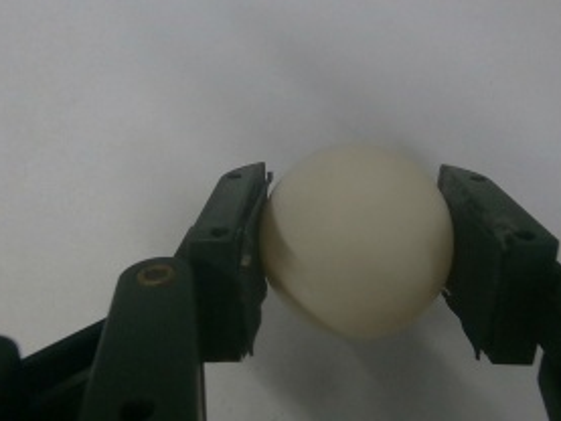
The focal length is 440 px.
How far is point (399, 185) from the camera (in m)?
0.09
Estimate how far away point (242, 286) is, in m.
0.07
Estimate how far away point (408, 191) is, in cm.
8.5
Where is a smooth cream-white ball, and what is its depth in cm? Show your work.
Pixel: (357, 231)
Endpoints: (357, 146), (357, 337)
Apparent size = 337 - 146 = 191 px
True size ~ 3.7 cm
Distance = focal length * true size / apparent size = 440 * 3.7 / 191 = 8.5 cm
